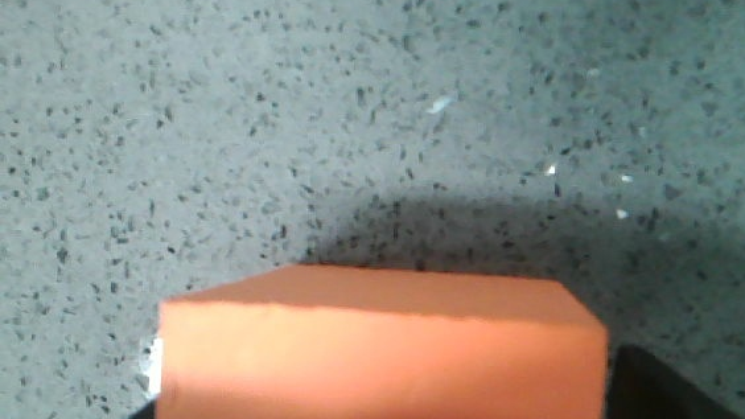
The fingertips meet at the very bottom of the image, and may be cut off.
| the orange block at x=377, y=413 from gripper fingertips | 3.3 centimetres |
